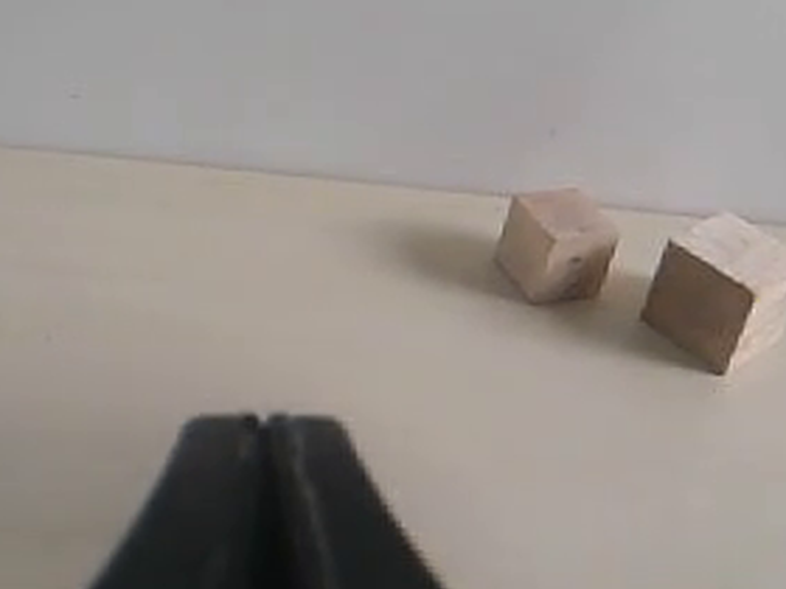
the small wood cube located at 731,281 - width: 2.7 inches
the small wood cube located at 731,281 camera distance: 25.1 inches
